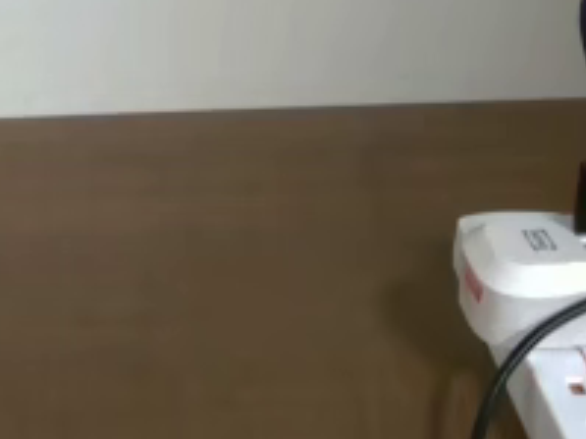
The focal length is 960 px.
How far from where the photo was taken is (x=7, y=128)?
1.957 feet

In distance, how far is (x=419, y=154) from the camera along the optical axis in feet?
1.883

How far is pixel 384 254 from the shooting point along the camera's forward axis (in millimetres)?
476

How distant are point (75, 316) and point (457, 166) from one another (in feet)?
0.810

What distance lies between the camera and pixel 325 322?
0.424 metres

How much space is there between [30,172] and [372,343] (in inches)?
9.39

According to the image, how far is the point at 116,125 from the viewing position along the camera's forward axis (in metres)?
0.605

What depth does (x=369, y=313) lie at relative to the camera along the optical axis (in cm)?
43.3

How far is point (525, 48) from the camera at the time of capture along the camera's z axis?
63.8 cm

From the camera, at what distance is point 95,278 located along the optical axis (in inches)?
17.59

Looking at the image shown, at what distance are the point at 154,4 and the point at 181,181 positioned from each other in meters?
0.125

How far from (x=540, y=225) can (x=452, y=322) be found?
0.220 feet

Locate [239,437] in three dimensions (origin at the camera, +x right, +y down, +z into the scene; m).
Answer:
(-0.021, 0.081, 0.357)

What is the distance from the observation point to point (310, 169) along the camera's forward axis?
555 mm

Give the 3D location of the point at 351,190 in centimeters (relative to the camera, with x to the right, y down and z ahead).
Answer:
(2.9, -1.6, 53.4)

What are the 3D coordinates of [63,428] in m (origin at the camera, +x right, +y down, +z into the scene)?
(-0.088, 0.080, 0.355)
